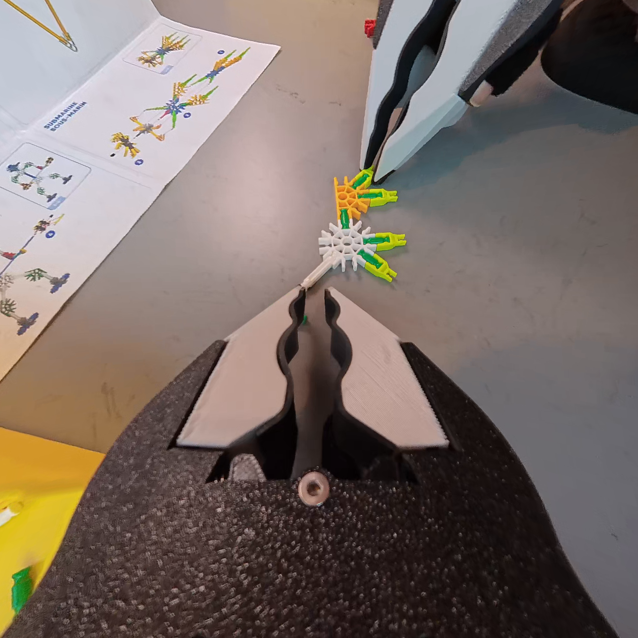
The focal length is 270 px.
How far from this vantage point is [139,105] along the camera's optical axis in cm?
24.0

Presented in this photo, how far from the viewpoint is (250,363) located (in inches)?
3.42

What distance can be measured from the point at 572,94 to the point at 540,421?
0.875 ft

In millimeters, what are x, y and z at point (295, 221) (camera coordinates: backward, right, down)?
(-191, -16, -69)

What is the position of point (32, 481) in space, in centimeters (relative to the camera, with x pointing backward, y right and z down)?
(-7.4, -7.9, 4.5)

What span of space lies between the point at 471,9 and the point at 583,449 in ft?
0.73

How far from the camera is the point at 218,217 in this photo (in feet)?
0.64

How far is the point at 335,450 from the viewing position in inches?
5.49

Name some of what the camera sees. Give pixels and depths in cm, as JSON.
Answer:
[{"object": "grey worktop", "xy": [483, 345], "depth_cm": 15.4}, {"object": "instruction sheet", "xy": [103, 145], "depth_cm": 22.3}]

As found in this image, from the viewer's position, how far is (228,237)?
18.8cm

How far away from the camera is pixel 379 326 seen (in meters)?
0.10

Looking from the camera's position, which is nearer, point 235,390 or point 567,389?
point 235,390

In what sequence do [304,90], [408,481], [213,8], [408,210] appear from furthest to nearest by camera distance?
1. [213,8]
2. [304,90]
3. [408,210]
4. [408,481]

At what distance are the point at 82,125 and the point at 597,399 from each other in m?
0.42

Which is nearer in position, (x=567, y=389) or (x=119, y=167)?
(x=567, y=389)

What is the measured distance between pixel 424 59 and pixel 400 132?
53 mm

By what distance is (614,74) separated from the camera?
20.3cm

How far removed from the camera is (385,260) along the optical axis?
0.579ft
